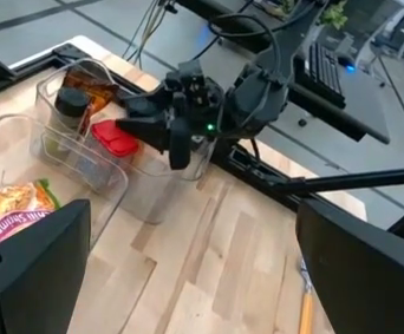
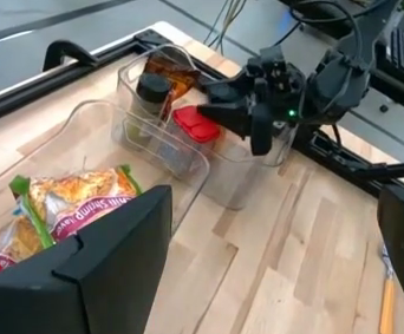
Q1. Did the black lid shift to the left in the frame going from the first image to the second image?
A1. no

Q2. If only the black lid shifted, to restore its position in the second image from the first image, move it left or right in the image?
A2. right

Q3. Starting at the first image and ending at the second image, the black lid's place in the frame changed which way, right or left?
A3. right

